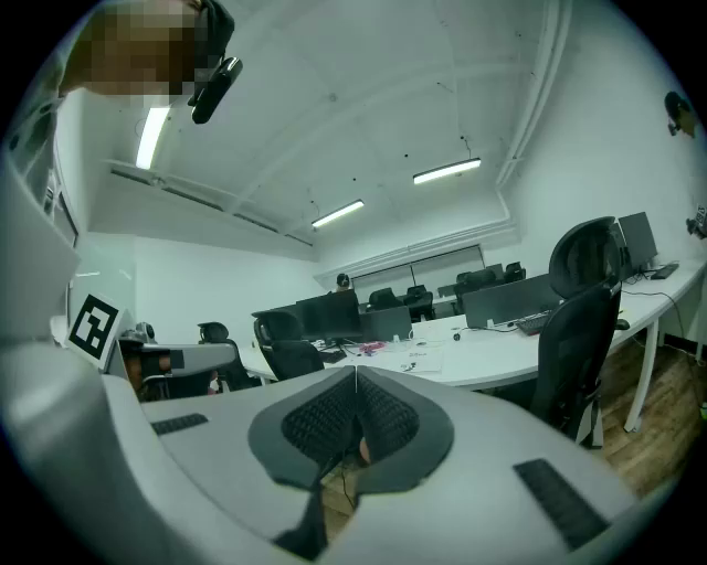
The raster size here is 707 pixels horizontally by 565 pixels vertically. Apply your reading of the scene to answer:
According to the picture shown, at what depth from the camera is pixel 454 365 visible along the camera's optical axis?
1.970 ft

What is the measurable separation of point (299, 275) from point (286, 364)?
366.9cm

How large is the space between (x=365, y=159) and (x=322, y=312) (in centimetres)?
274.2

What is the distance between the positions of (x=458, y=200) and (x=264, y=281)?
4.61 meters

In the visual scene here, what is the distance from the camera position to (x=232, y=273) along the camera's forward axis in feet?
8.69

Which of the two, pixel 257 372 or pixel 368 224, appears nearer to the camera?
pixel 257 372

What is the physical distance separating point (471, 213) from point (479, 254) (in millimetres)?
1033

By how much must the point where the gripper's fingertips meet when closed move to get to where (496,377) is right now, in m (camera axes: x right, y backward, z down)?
(0.484, -0.319, 0.269)

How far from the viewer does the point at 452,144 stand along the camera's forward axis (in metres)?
2.17

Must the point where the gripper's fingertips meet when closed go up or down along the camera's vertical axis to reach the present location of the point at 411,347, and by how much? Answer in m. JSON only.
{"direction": "down", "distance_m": 0.347}

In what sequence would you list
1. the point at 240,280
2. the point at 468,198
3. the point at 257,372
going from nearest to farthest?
the point at 257,372
the point at 240,280
the point at 468,198

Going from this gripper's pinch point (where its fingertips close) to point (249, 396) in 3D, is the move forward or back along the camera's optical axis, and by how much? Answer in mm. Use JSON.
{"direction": "back", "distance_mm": 46}

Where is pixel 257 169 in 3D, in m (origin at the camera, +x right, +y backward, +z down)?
(-1.655, -2.206, -1.921)

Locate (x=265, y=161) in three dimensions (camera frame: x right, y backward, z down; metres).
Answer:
(-1.466, -2.109, -1.968)

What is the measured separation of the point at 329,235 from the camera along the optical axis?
4.70 metres

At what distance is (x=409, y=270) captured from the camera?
4.26 metres

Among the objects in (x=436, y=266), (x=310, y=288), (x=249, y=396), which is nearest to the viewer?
(x=249, y=396)

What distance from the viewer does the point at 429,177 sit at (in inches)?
91.96

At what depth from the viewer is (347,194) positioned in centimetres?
338.1

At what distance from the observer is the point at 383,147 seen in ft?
7.51

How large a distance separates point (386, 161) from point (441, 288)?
289.4 cm

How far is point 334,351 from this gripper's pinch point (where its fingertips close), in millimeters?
1194

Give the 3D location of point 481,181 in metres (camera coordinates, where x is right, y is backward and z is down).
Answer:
(2.812, -2.908, -2.343)

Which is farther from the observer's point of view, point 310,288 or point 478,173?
point 310,288

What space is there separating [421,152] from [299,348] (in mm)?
3465

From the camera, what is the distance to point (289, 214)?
12.021 feet

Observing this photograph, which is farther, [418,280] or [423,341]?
[418,280]
